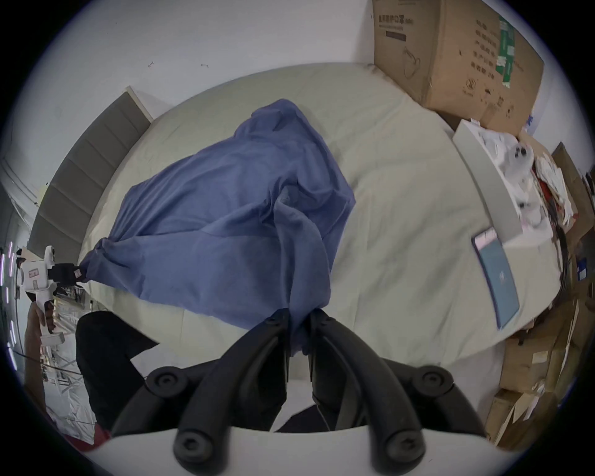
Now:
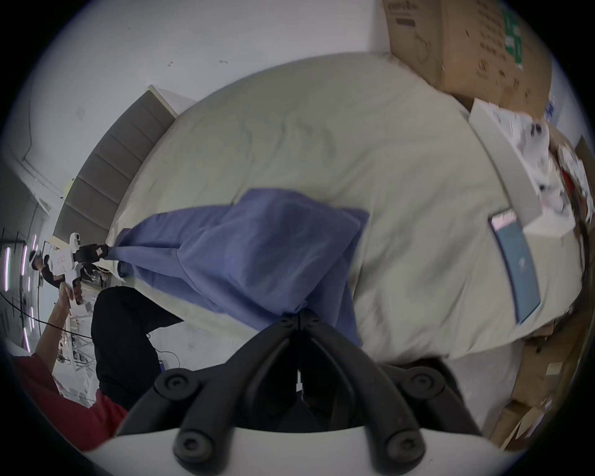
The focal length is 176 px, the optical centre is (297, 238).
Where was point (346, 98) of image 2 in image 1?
[334, 113]
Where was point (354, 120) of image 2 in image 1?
[344, 138]
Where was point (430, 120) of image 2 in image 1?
[418, 140]
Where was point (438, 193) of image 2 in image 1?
[427, 217]
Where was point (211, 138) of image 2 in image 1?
[189, 147]
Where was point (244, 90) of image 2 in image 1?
[224, 97]
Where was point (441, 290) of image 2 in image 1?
[432, 309]
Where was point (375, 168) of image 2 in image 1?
[368, 192]
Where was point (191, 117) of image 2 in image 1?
[168, 122]
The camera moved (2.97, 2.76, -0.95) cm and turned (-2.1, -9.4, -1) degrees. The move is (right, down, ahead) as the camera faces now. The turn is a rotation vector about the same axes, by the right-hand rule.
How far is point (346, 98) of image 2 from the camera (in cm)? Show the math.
In image 1: (334, 113)
Lens distortion: too large to triangulate
Depth ≈ 32.0 cm
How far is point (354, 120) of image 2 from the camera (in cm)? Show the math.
In image 1: (344, 138)
Lens distortion: too large to triangulate
Depth ≈ 28.0 cm
